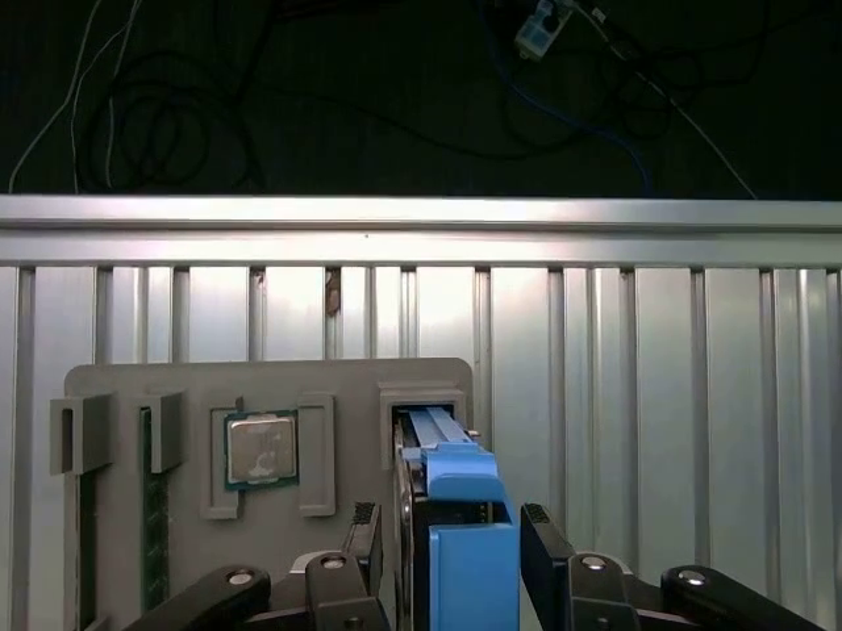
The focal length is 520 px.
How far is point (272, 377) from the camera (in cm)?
26.4
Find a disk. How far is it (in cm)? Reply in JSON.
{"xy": [461, 552], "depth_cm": 11.5}
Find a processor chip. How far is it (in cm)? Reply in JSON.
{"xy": [261, 450], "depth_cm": 25.4}
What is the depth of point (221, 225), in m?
0.274
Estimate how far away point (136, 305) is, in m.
0.271
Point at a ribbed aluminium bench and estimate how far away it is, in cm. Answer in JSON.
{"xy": [658, 395], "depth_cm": 28.3}
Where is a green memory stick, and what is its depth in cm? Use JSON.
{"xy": [155, 512], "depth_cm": 24.7}
